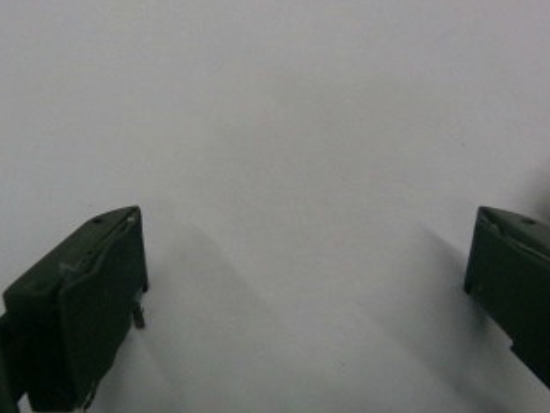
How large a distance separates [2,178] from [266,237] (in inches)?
3.29

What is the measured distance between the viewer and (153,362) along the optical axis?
0.308ft

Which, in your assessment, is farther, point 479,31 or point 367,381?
point 479,31

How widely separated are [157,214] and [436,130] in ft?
0.304

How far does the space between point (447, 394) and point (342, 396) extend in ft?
0.082

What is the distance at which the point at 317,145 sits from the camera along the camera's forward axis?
124 mm

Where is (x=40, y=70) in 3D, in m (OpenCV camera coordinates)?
(-0.086, -0.050, 0.140)

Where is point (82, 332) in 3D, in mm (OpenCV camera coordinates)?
(-31, 20, 62)

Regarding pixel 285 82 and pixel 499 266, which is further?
pixel 285 82

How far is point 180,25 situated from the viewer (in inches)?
5.92

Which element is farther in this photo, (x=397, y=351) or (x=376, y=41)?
(x=376, y=41)

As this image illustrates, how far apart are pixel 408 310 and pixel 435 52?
0.324ft

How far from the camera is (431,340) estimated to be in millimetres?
97

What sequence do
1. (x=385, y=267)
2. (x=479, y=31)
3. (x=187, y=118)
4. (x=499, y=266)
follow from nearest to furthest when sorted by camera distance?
1. (x=499, y=266)
2. (x=385, y=267)
3. (x=187, y=118)
4. (x=479, y=31)

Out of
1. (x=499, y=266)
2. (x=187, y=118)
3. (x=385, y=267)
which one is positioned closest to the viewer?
(x=499, y=266)

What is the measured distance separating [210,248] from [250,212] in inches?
0.60

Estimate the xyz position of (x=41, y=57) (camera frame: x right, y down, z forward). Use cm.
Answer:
(-8.7, -5.6, 14.3)

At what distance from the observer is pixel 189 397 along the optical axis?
0.297 ft

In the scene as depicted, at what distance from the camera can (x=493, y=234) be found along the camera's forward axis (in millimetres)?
79

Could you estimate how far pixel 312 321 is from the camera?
0.099 metres

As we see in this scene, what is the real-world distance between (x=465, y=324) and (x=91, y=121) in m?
0.128

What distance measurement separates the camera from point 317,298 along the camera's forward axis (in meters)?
0.102

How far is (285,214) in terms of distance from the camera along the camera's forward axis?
0.113m
